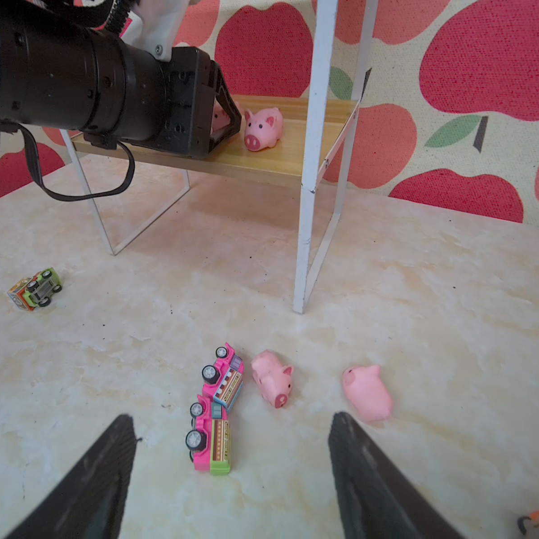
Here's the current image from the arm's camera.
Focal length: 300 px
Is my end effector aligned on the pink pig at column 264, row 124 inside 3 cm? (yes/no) no
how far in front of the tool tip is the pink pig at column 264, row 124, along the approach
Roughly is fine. around 23 cm
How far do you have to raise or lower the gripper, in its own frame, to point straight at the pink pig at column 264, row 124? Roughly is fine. 7 cm up
